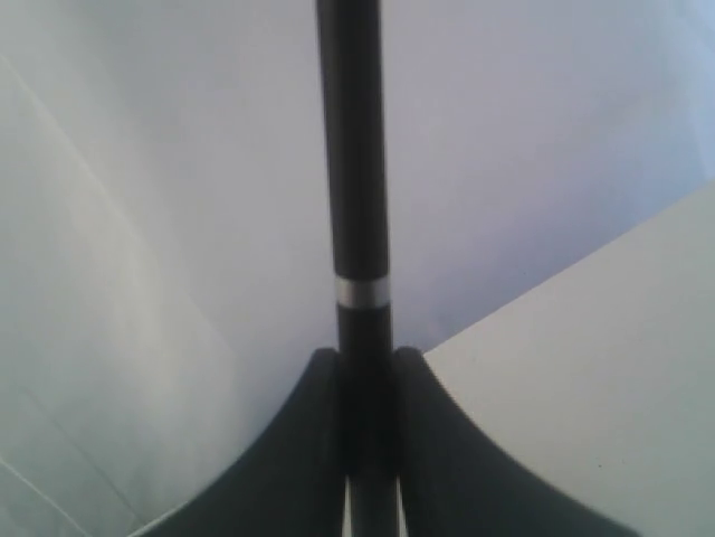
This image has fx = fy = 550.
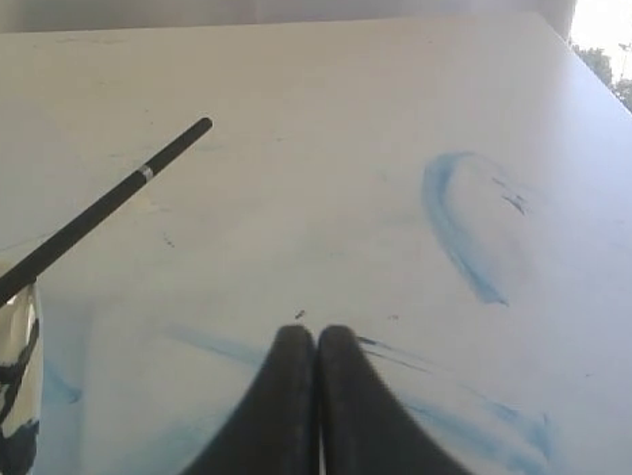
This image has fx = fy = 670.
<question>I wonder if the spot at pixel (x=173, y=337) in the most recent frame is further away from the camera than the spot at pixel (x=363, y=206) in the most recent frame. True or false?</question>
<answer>false</answer>
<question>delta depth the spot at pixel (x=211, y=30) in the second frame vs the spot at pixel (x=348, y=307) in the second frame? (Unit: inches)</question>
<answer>Close to 12.7 inches.</answer>
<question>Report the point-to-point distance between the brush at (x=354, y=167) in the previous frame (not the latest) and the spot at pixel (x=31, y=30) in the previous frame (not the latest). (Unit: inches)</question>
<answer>It's about 15.0 inches.</answer>
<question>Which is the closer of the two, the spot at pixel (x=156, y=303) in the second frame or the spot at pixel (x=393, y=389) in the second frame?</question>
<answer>The spot at pixel (x=393, y=389) in the second frame, by the look of it.</answer>
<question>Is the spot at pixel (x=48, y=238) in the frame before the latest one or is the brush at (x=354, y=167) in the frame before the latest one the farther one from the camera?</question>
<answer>My answer is the spot at pixel (x=48, y=238) in the frame before the latest one.</answer>
